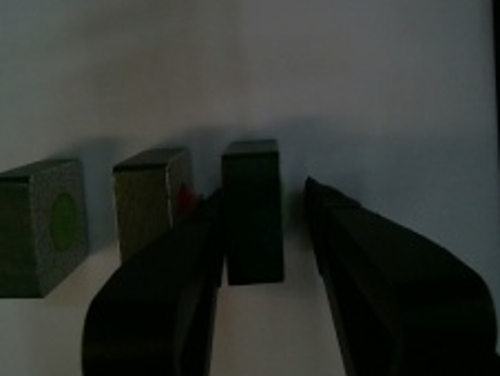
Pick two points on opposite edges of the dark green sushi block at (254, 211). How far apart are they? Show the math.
Real span ≈ 1.9 cm
Opposite edges: (225, 213), (278, 211)
Apparent span = √((278 − 225)² + (213 − 211)²) = 53 px
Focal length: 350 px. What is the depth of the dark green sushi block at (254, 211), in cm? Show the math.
Depth = focal length × real span ÷ apparent span = 350 × 1.9 ÷ 53 = 12.5 cm
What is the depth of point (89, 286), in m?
0.171
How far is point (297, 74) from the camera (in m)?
0.155
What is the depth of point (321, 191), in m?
0.128
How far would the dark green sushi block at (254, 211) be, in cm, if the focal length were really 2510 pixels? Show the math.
Depth = focal length × real span ÷ apparent span = 2510 × 1.9 ÷ 53 = 90.0 cm
